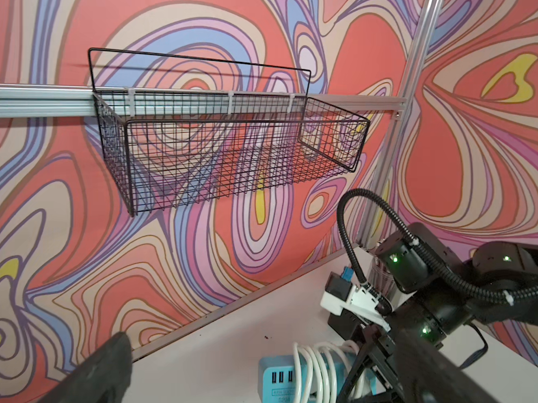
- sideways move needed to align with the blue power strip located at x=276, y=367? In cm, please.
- The side-to-side move that centers the gripper on the blue power strip located at x=276, y=367 is 1.7cm to the right.
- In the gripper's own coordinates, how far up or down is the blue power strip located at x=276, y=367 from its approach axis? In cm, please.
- For the arm to point straight at the blue power strip located at x=276, y=367, its up/down shift in the gripper's own frame is 26.7cm down.
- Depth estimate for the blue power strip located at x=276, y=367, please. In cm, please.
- In this image, the depth of the blue power strip located at x=276, y=367 is roughly 36.1cm.
